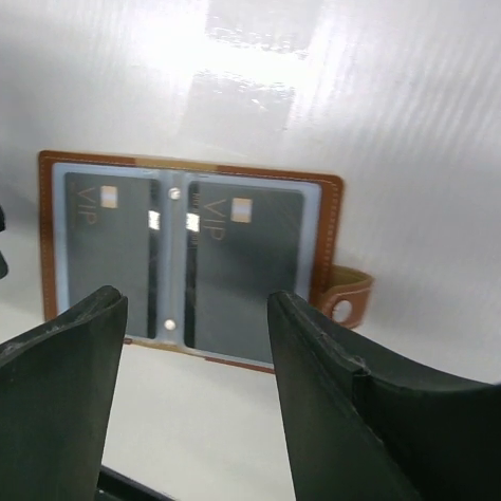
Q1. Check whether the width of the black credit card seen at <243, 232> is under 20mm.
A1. no

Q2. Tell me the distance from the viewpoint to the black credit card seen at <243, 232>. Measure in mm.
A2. 198mm

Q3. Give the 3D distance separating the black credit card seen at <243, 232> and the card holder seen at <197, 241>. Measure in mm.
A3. 23mm

